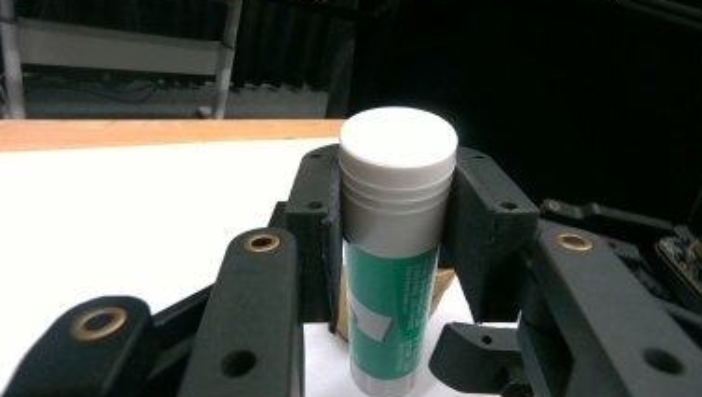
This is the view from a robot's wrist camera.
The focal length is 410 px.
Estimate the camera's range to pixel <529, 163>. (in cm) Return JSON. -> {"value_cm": 112.2}
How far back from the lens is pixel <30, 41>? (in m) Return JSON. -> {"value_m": 1.388}
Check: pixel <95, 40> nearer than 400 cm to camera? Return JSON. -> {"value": true}
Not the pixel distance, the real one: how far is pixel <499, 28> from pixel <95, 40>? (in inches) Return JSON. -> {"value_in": 55.5}
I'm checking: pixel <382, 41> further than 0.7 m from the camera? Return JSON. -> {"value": true}
